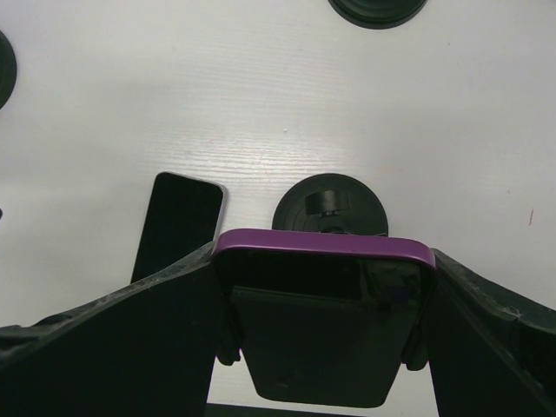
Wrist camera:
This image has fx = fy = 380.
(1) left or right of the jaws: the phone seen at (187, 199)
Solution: Left.
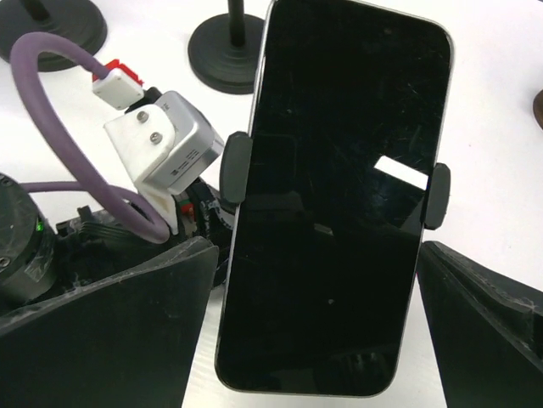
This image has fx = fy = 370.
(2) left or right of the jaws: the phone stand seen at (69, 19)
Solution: Left.
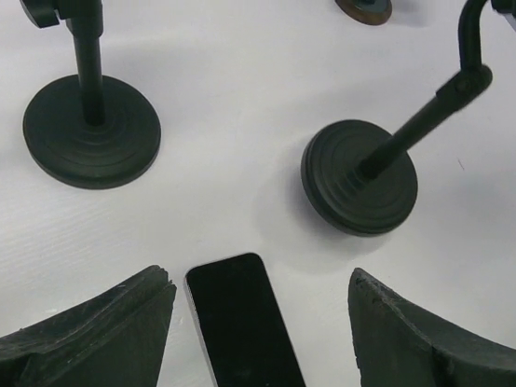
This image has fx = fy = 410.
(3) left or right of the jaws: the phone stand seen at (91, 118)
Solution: Left.
